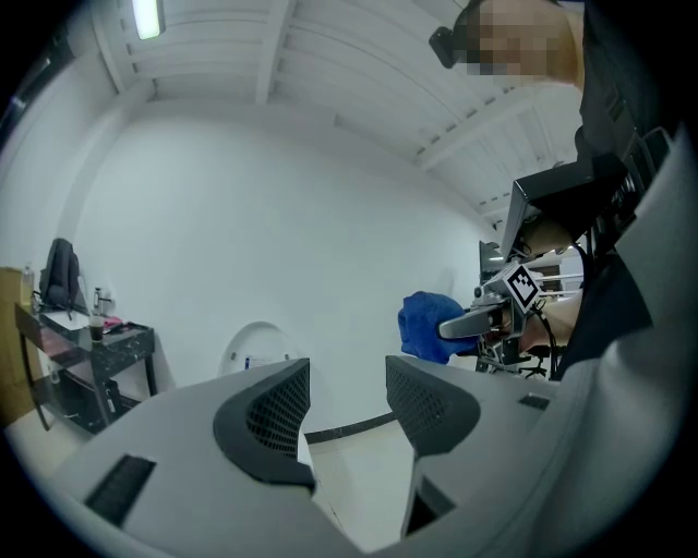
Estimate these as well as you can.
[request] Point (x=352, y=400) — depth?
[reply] 90.1 centimetres
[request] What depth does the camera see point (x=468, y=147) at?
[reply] 129.9 centimetres
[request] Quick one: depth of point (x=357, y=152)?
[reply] 130.4 centimetres
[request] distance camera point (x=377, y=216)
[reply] 124.9 centimetres
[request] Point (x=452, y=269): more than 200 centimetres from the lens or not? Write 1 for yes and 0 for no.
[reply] 0
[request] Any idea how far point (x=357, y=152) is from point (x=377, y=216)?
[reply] 69.6 centimetres
